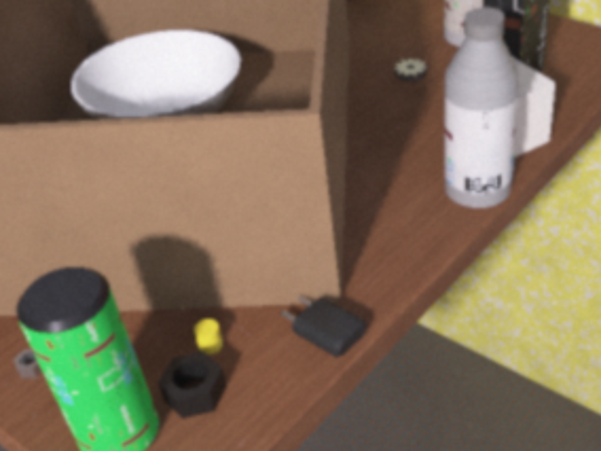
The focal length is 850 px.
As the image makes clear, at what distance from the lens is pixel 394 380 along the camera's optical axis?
151.1cm

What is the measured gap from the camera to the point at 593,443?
1.360m

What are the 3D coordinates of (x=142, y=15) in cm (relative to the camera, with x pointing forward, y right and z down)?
(94.0, -17.0, -22.7)

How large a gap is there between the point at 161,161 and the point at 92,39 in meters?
0.444

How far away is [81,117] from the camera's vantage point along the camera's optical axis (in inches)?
35.10

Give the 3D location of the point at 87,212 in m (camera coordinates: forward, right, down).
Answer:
(0.607, -0.148, -0.009)

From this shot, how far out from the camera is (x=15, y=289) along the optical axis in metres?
0.661

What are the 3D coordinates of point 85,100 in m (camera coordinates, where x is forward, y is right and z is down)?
(0.844, -0.208, -0.121)

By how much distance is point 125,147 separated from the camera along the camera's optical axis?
56.8 centimetres

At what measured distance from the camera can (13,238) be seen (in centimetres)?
62.7

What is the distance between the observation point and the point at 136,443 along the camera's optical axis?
552 millimetres

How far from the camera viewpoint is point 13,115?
2.569 ft

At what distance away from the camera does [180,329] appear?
0.648m
